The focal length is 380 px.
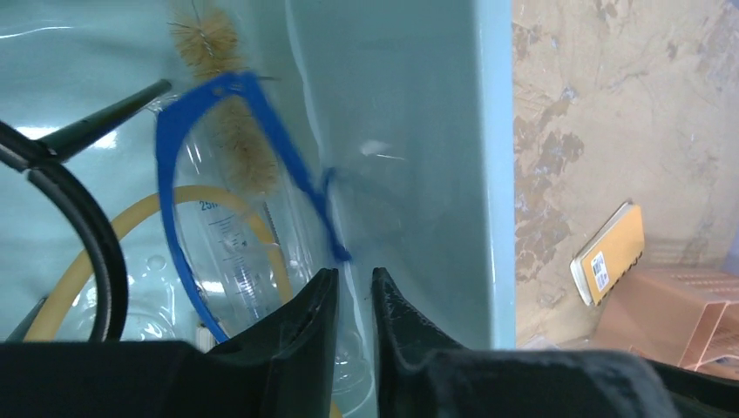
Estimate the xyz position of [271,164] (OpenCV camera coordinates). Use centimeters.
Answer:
(-5.6, -2.6, 20.1)

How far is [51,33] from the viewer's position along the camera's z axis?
150 mm

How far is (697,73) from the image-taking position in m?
0.415

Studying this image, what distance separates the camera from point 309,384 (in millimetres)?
76

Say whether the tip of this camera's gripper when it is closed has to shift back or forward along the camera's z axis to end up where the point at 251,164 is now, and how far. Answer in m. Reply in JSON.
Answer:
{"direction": "forward", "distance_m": 0.048}

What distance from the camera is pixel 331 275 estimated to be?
130 millimetres

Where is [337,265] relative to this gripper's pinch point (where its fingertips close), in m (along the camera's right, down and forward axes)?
(-0.014, 0.006, 0.071)

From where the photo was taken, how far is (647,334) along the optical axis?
16.84 inches

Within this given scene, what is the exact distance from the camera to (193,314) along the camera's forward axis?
21.2cm

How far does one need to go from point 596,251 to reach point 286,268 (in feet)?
1.116

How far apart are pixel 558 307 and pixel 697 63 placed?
31.0 centimetres

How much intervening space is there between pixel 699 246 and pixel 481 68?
26.67 inches

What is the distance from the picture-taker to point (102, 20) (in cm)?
15.5

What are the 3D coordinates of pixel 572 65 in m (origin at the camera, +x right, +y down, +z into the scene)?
(0.166, -0.123, 0.312)

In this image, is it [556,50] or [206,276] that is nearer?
[206,276]

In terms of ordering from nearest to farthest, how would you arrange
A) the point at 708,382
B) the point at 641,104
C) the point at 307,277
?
1. the point at 307,277
2. the point at 708,382
3. the point at 641,104

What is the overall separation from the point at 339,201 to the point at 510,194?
0.108 meters

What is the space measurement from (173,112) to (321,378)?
14.8cm

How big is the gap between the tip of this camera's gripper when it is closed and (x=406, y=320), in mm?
59

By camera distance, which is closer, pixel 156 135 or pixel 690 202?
pixel 156 135

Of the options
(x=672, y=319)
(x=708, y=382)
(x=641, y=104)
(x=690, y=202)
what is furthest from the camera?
(x=690, y=202)

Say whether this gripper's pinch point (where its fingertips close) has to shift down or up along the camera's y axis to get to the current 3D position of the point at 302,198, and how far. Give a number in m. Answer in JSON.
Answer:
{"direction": "up", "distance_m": 0.033}

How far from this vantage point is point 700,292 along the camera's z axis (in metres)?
0.426

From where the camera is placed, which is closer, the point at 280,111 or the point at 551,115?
the point at 280,111

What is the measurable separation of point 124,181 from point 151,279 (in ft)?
0.175

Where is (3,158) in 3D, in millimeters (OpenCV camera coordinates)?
(-64, -9, 63)

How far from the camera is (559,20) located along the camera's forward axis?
290mm
